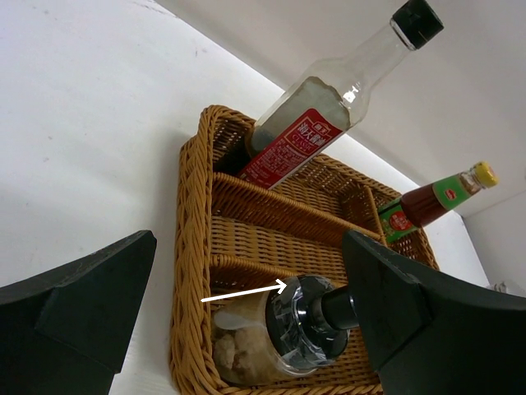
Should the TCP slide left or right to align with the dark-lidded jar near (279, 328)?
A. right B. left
A
